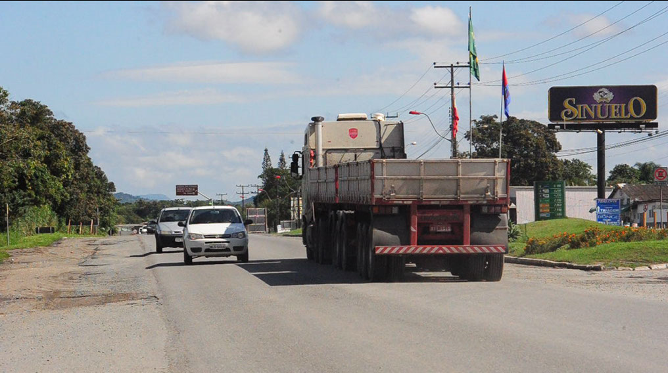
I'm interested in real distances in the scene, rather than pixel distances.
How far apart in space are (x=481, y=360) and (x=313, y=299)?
20.6 ft

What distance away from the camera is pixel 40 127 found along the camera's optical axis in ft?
226

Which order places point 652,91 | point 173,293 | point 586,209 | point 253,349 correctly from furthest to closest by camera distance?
1. point 586,209
2. point 652,91
3. point 173,293
4. point 253,349

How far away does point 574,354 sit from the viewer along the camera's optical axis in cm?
871

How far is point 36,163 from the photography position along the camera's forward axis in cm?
3897

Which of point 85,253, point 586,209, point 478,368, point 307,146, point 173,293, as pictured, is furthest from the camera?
point 586,209

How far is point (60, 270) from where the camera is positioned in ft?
83.9

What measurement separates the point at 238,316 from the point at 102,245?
3606 centimetres

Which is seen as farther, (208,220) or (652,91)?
(652,91)

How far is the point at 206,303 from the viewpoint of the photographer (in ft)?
46.9

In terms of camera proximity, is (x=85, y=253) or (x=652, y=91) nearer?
(x=85, y=253)

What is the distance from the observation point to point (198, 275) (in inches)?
810

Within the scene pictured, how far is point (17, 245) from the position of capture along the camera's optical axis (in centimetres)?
4238

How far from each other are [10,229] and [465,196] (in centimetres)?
4189

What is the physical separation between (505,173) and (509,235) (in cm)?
1501

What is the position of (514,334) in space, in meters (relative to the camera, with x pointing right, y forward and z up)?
(2.08, 10.08, -1.71)

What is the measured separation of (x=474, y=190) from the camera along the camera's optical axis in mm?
16875

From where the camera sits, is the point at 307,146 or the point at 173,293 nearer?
the point at 173,293

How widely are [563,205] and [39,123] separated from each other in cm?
4248

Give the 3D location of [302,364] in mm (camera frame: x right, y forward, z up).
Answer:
(-306, 8586, -1743)

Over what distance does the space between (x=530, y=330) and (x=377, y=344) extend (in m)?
2.00

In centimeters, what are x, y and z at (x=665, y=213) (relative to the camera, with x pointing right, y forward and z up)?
(3017, 7969, -248)

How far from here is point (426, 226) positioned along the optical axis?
1720 cm
